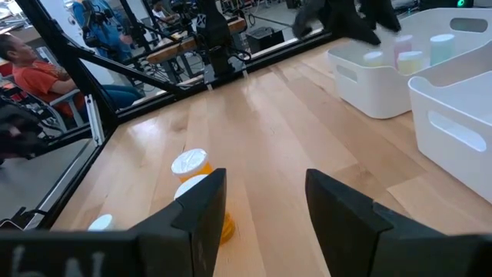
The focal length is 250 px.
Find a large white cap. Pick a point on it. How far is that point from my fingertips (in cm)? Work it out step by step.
Where the fingertips would meet: pixel (269, 180), depth ≈ 10.9 cm
Large white cap: pixel (192, 160), depth ≈ 29.1 cm
Ahead = object depth − fingertip depth = 29.1 − 10.9 = 18.2 cm
Right of the fingertips ≈ -7.2 cm
Down from the fingertips ≈ 0.7 cm
Total distance = √(ahead² + right² + down²) = √(18.2² + (-7.2)² + 0.7²) = 19.6 cm
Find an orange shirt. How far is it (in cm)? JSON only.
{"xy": [36, 77], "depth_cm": 178.9}
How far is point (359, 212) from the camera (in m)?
0.068
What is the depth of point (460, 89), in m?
0.255
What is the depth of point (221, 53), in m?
0.653
